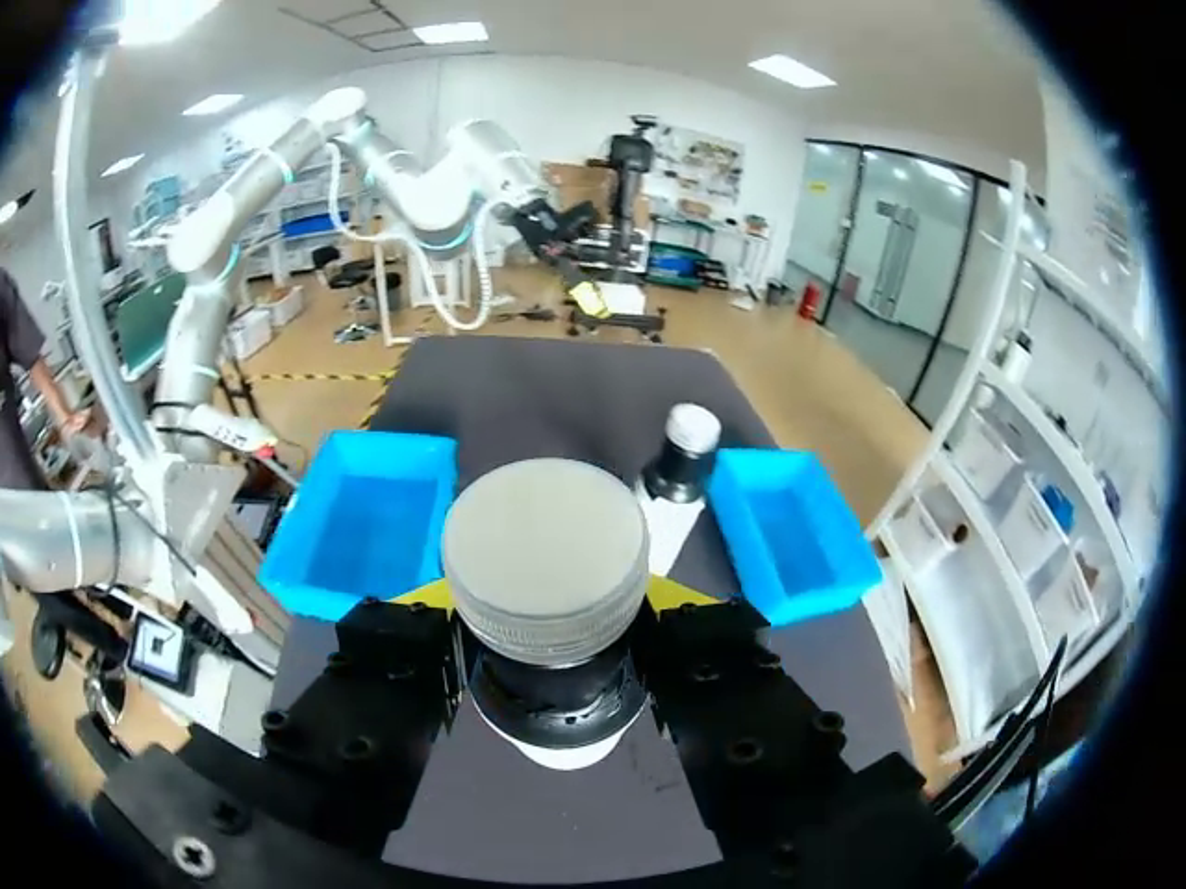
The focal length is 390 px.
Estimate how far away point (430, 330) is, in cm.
247.8
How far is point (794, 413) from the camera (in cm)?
214.7
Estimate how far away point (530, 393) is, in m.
0.662
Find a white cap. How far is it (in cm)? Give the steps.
Pixel: (693, 426)
Endpoints: (668, 415), (718, 440)
Size in pixels = √((718 − 668)² + (440 − 415)²) = 56 px
Actual size ≈ 4.6 cm
Depth = focal length × actual size ÷ size in pixels = 390 × 4.6 ÷ 56 = 32.0 cm
